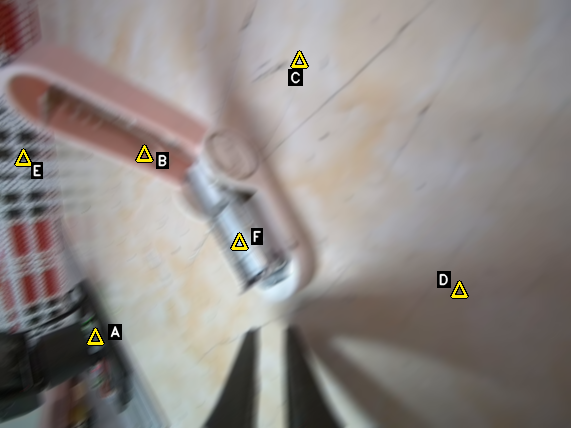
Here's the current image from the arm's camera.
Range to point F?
around 91mm
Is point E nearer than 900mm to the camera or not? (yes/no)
yes
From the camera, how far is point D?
around 65mm
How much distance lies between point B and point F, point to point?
around 49mm
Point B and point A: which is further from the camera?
point A
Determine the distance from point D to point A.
around 407mm
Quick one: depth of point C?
around 80mm
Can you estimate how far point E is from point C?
around 625mm
